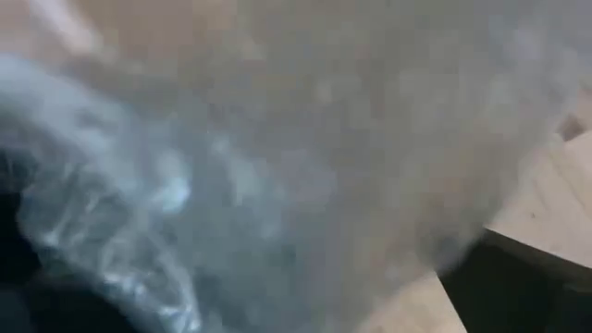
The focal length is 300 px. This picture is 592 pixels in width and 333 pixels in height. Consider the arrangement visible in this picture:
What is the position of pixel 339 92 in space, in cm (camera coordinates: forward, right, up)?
(12.5, 1.8, 3.2)

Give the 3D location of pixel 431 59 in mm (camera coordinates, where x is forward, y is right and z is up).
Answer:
(126, 57, 46)

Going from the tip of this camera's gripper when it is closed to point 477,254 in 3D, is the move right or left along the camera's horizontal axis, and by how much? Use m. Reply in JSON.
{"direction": "right", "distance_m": 0.037}

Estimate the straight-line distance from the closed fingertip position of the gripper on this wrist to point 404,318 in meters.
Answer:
0.066

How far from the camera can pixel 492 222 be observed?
13.0 centimetres

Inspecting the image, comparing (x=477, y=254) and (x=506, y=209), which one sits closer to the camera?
(x=477, y=254)

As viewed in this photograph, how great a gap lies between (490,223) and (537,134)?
0.043m

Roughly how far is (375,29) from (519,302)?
0.107 meters

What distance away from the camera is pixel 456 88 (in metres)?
0.127

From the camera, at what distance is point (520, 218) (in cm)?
12.8

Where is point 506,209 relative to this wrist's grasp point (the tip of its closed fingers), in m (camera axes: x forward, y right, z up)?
(0.020, 0.081, 0.000)

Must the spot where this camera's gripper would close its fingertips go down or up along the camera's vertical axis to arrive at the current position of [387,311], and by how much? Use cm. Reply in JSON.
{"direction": "down", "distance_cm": 4.6}

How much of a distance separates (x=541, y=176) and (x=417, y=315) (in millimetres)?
81

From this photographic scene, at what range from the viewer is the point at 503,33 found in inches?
4.87

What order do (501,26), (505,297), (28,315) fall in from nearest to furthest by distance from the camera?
1. (28,315)
2. (505,297)
3. (501,26)

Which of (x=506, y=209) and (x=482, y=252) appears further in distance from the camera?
(x=506, y=209)

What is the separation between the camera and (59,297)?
40 millimetres

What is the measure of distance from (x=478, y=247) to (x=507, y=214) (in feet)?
0.223

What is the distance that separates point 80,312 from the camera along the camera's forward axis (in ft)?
0.139

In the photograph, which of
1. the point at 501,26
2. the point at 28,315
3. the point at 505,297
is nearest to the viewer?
the point at 28,315

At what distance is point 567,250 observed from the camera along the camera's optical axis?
0.413 feet

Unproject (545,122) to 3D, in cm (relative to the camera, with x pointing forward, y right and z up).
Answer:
(12.6, 10.6, 1.9)

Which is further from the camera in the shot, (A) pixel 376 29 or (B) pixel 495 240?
(A) pixel 376 29

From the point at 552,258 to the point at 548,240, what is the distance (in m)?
0.078

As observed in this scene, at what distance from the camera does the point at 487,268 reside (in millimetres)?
75

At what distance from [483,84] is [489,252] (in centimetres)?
8.4

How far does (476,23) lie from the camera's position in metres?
0.124
